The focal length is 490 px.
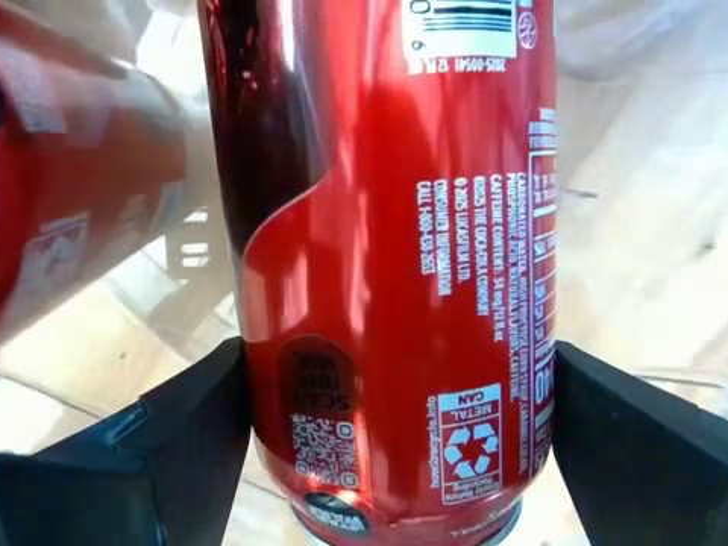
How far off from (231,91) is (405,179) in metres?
0.032

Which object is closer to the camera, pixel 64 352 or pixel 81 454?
pixel 81 454

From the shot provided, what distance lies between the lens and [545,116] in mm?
82

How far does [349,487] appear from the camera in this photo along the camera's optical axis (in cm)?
8.0

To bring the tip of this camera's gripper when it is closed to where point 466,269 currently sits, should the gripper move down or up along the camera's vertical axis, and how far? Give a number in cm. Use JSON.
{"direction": "up", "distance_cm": 2.1}

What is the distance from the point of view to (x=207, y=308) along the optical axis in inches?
6.73

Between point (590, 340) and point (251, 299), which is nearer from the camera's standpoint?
point (251, 299)

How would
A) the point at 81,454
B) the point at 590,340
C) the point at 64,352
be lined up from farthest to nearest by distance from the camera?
the point at 590,340
the point at 64,352
the point at 81,454

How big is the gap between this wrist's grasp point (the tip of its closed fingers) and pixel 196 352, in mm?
91

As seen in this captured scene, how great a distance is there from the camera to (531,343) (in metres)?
0.084

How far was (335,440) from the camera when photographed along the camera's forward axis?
7.9cm

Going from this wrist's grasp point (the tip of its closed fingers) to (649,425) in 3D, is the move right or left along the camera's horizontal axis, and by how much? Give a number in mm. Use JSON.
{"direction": "right", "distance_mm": 37}

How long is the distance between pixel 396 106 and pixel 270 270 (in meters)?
0.032

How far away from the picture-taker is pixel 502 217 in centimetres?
7.8

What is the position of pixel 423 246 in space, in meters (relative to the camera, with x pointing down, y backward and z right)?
(-0.004, -0.075, 0.009)

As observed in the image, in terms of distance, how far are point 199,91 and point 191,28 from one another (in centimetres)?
1.8

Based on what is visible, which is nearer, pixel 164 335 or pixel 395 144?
pixel 395 144

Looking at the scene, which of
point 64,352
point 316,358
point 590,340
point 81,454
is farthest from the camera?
point 590,340

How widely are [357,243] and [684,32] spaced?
0.547 feet

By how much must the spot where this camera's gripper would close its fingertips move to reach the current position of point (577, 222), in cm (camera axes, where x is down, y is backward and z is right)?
(-3.9, -7.5, 7.4)

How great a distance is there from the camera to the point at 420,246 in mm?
75

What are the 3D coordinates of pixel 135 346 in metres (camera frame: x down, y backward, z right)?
(0.026, -0.170, -0.082)

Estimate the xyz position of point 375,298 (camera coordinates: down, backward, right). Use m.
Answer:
(0.004, -0.075, 0.002)

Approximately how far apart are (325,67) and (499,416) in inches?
2.42

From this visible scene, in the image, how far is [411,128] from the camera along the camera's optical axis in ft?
0.237

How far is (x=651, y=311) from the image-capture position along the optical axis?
198 mm

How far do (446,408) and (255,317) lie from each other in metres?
0.035
